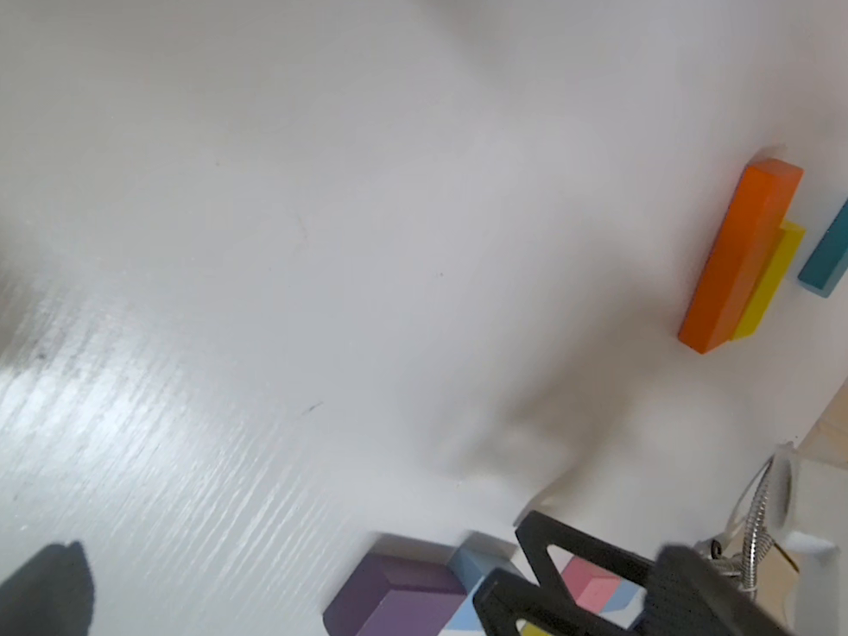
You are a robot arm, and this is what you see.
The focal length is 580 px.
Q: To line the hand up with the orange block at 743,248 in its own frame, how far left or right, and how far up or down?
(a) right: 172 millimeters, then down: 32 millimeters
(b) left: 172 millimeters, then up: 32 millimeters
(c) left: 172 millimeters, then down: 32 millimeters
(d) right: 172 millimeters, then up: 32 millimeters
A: a
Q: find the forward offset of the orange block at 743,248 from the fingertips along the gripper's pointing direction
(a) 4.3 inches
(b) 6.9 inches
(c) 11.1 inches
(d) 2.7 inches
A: b
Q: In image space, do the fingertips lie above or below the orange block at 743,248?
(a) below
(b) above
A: a
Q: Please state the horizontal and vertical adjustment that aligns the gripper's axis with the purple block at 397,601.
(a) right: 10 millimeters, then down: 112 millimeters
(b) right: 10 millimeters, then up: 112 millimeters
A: a
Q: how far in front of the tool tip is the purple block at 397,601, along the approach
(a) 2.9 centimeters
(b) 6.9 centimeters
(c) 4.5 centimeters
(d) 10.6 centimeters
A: b
